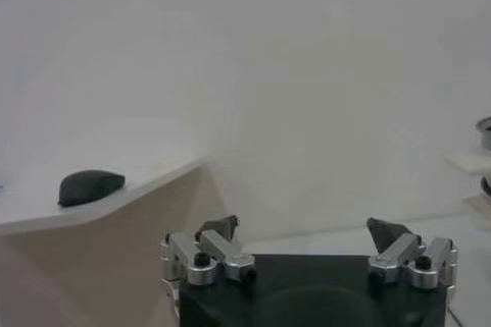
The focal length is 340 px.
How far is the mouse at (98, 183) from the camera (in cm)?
49.5
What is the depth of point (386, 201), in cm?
69.7
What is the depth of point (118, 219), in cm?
81.0
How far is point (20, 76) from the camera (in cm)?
78.3
